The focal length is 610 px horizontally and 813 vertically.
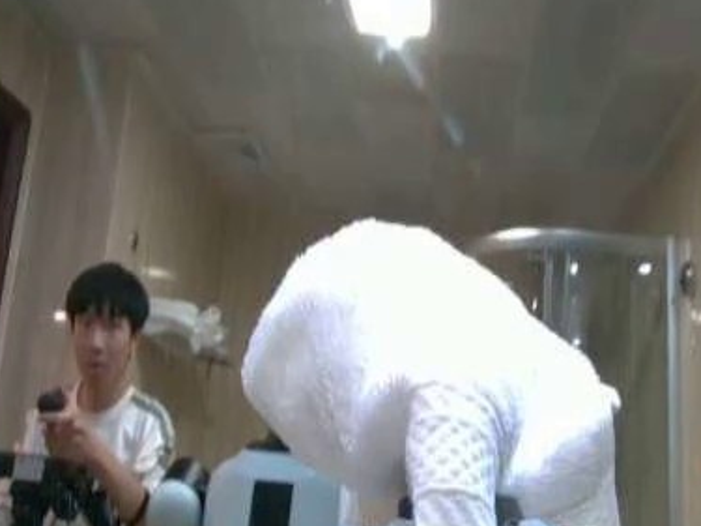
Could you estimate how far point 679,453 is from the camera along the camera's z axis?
73.18 inches

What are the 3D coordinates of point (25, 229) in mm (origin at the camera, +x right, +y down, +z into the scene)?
(-1000, -75, 2041)

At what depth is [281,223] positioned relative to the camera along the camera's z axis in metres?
2.953

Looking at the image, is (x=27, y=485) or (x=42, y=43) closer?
(x=27, y=485)

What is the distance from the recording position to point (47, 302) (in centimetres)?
198.0

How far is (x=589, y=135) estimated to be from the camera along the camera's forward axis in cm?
219.6

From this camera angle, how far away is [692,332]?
182.6 centimetres

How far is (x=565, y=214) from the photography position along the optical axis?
2.738 metres

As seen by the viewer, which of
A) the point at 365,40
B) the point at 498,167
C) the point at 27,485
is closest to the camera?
the point at 27,485

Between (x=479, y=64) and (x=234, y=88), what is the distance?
873mm

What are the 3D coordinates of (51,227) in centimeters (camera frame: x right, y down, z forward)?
(-92.0, -8.0, 203.5)

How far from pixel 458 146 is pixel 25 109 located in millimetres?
1472

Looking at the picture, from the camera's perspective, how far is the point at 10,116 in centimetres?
198.8

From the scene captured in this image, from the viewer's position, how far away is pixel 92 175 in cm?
205.8

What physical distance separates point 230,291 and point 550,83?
163.5cm

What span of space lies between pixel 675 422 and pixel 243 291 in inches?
74.70

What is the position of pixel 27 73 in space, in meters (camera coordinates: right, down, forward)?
(-0.989, -0.436, 2.052)

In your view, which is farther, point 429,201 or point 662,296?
point 429,201

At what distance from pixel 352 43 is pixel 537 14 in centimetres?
58.2

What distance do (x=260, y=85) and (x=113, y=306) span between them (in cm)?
85.9

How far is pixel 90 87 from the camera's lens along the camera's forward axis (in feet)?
6.974

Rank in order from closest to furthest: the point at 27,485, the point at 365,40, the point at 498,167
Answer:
the point at 27,485 < the point at 365,40 < the point at 498,167

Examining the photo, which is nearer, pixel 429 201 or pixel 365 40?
pixel 365 40
